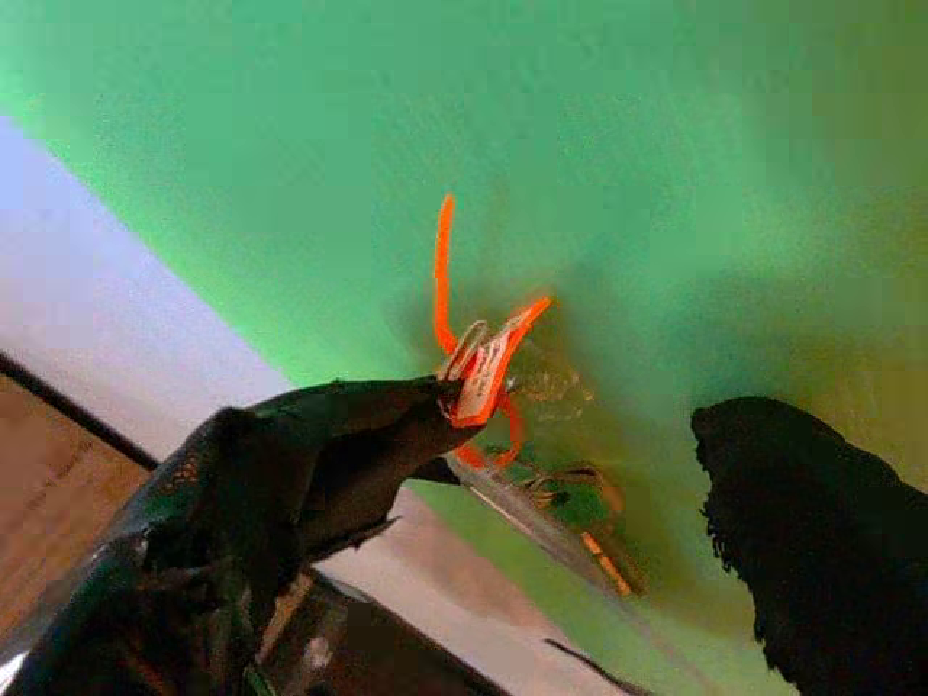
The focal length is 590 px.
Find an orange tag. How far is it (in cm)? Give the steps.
Location: (482, 387)
Edges: (461, 426), (522, 311)
Size in pixels = √((522 - 461)² + (426 - 311)²) = 130 px
Actual size ≈ 2.5 cm
Depth = focal length × actual size / size in pixels = 590 × 2.5 / 130 = 11.3 cm
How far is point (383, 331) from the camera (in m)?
0.144
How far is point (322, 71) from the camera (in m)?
0.087
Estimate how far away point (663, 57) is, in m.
0.063
